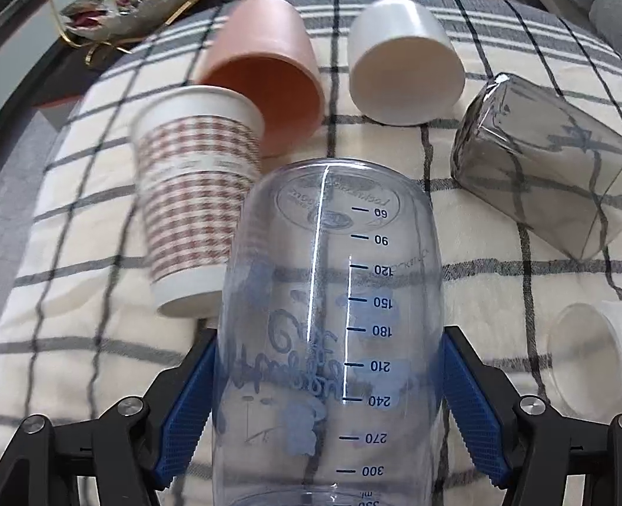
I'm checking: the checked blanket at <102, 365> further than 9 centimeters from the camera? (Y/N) Y
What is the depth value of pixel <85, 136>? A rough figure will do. The depth is 0.25 meters.
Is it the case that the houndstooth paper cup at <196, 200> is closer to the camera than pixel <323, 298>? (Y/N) N
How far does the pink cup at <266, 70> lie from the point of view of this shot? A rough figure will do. Roughly 0.17 meters from the viewpoint.
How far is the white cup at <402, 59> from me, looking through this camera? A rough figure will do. It's 0.17 meters away.
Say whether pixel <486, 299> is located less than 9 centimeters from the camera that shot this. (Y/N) N
